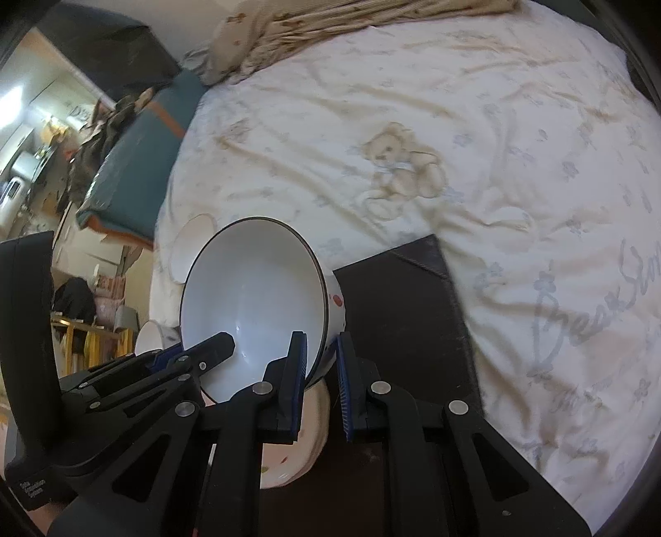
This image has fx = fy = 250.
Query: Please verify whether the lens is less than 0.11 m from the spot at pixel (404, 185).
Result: no
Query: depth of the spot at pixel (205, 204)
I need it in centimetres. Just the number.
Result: 44.6
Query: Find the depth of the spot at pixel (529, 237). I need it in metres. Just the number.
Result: 0.168
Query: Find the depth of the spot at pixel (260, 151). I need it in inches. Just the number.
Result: 15.8
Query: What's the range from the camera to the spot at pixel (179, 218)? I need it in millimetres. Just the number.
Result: 476
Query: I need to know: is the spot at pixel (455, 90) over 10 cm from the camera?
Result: yes
